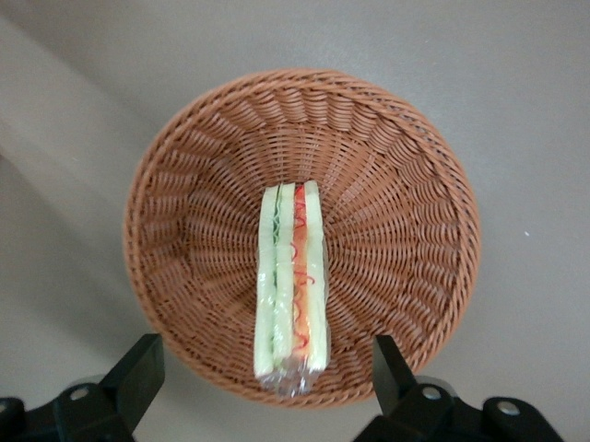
1. Which is closer to the manipulator's fingertips, the sandwich at (292, 281) or the round reddish-brown wicker basket at (396, 230)? Return JSON.
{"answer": "sandwich"}
